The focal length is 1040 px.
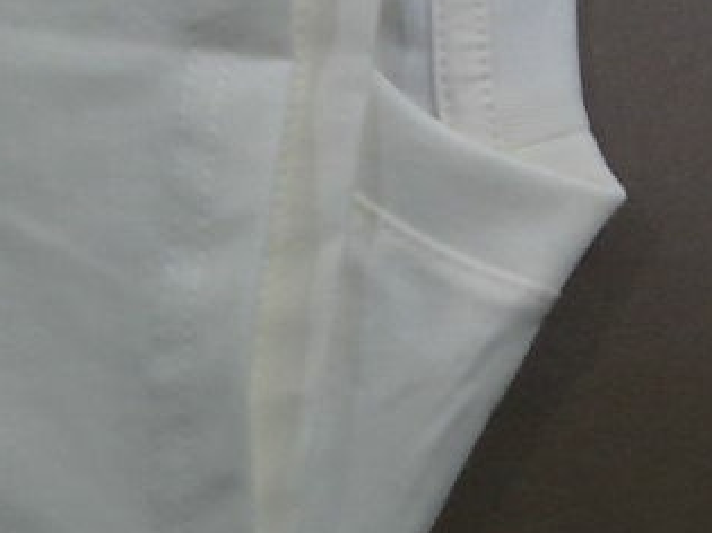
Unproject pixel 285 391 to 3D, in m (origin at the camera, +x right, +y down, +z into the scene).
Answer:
(-0.012, 0.022, 0.190)

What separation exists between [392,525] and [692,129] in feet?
0.304

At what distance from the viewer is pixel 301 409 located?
0.623 feet

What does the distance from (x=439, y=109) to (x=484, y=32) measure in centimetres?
1.7

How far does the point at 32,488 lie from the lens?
19.0 centimetres

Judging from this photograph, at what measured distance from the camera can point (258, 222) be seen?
0.628 feet

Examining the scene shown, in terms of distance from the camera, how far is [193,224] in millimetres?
192

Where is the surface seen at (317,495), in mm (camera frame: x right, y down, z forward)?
(-7, 41, 190)

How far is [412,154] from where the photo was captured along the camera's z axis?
0.627 ft

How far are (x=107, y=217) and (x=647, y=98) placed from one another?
0.102 m

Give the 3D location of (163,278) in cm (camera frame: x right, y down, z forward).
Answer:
(-3.4, 0.2, 19.1)

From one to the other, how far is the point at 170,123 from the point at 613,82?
82mm

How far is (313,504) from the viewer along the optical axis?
0.622 feet

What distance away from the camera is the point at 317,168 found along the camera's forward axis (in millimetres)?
192

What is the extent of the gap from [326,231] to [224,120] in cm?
2.7

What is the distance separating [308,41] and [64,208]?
0.052m

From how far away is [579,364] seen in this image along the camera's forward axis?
19.1 centimetres

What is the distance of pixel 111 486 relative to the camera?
19.0 centimetres
